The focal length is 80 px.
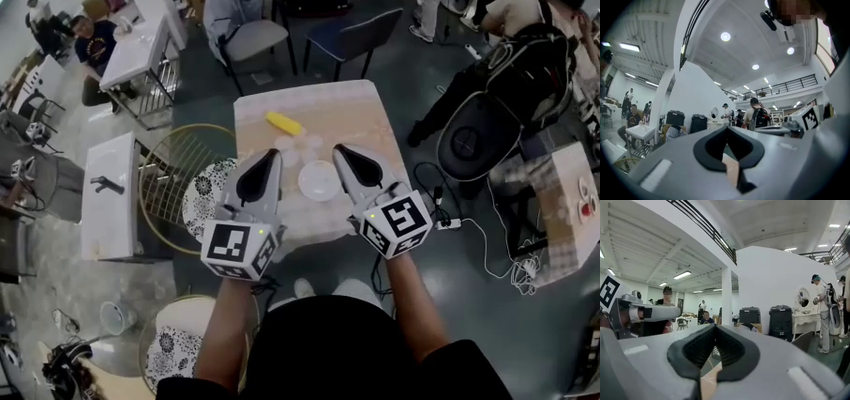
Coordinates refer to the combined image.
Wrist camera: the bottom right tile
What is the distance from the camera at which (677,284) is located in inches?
168.77

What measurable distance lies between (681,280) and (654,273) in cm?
172.0

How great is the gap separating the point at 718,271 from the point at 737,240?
287.0 centimetres

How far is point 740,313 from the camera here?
7.044ft

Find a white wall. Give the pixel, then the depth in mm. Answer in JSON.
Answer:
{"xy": [773, 277], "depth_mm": 2374}

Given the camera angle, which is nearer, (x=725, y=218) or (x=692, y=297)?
(x=725, y=218)

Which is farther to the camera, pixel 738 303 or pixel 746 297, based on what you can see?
pixel 738 303

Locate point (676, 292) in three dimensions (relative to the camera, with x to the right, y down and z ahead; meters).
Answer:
(-3.798, -0.526, 5.239)

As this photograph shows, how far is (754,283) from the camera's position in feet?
8.745

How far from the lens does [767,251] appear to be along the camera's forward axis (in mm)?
2476

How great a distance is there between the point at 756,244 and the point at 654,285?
8.673m

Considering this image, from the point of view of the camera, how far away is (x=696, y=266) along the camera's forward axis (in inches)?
97.71

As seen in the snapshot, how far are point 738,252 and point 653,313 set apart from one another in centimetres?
372.0

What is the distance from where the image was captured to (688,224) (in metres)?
0.878

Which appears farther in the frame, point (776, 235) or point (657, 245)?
point (776, 235)

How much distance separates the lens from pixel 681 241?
115.6 centimetres

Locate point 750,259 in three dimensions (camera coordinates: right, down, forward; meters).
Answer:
(1.087, -1.610, 2.772)

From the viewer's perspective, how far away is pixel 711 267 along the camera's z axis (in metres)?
2.693
